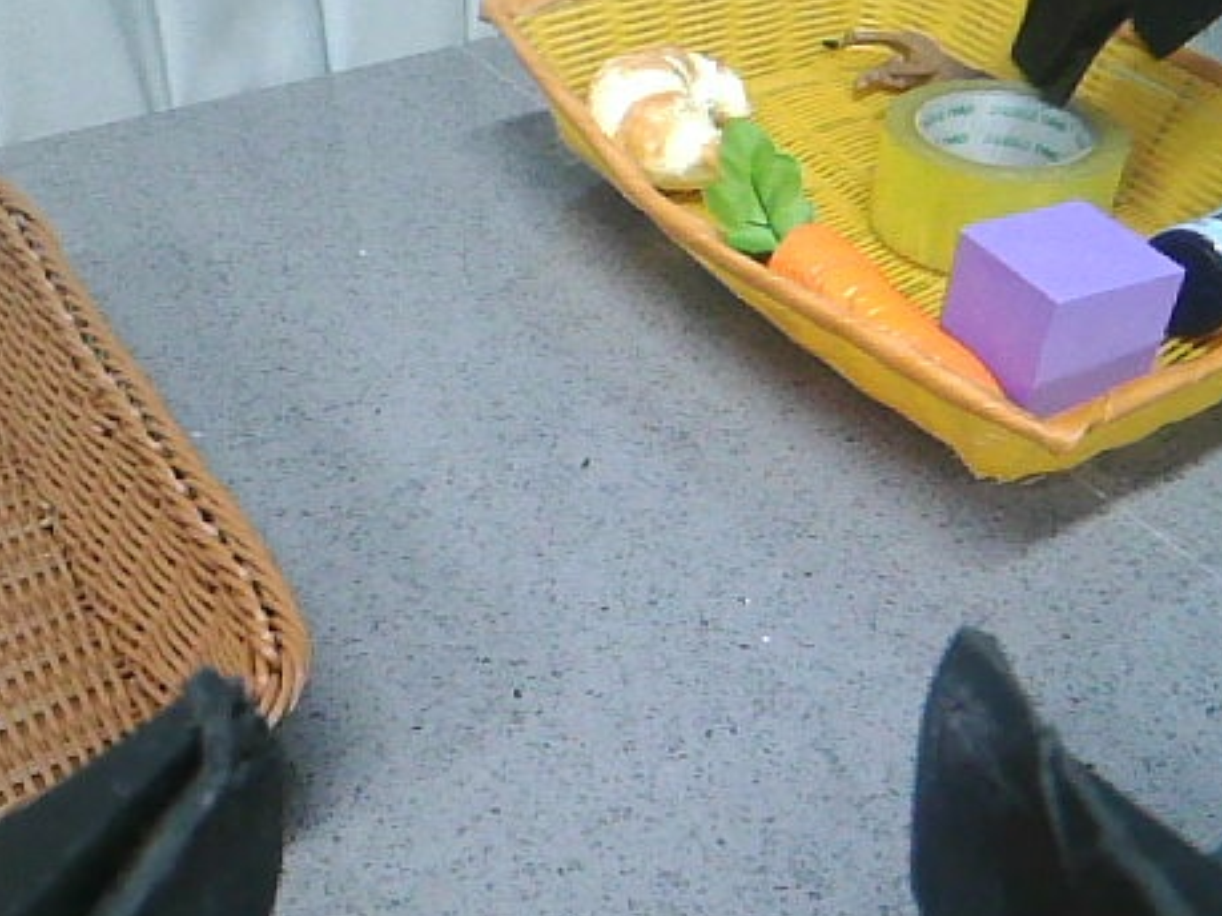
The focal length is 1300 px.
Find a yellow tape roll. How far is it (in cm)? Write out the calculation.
Pixel: (946, 182)
Opposite edges: (880, 162), (1114, 199)
Size in pixels = √((1114 - 880)² + (199 - 162)²) = 237 px
Physical size ≈ 10.3 cm
Distance = focal length · physical size / size in pixels = 1300 · 10.3 / 237 = 56.5 cm
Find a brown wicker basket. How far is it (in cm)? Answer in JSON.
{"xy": [11, 555], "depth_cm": 43.8}
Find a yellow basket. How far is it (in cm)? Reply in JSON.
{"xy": [757, 3], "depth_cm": 72.3}
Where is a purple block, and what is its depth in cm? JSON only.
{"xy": [1063, 296], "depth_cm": 46.5}
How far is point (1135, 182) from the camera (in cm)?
64.9
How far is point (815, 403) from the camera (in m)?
0.531
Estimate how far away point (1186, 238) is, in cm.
53.4
